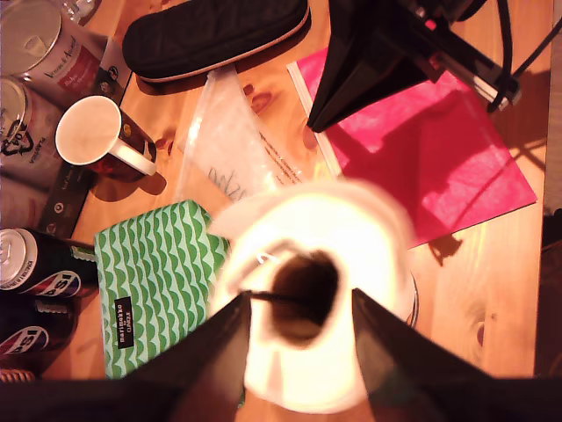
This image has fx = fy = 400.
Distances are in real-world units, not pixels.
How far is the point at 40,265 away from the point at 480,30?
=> About 20.5 inches, straight-line.
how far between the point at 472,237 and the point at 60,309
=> Roughly 17.5 inches in a straight line.
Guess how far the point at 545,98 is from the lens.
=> The depth is 16.0 inches.
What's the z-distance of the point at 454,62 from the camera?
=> 9.0 inches, roughly.
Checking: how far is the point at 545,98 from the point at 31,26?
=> It's about 22.0 inches.
